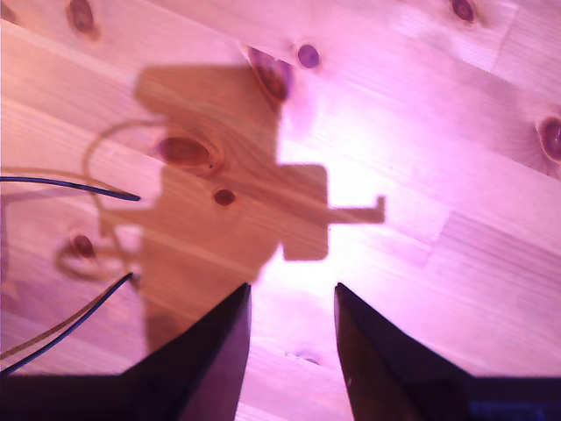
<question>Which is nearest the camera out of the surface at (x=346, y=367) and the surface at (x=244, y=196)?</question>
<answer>surface at (x=346, y=367)</answer>
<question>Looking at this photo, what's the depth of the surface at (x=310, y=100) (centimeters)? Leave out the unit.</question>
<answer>26.8</answer>
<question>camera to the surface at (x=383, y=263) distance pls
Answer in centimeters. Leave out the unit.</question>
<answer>28.1</answer>
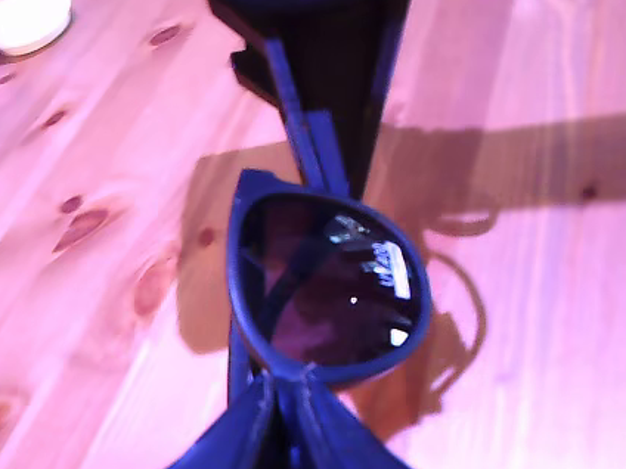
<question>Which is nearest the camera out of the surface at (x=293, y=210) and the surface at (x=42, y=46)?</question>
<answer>surface at (x=293, y=210)</answer>
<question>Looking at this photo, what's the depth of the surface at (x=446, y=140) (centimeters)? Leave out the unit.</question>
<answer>36.0</answer>
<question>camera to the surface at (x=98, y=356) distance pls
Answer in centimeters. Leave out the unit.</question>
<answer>32.7</answer>
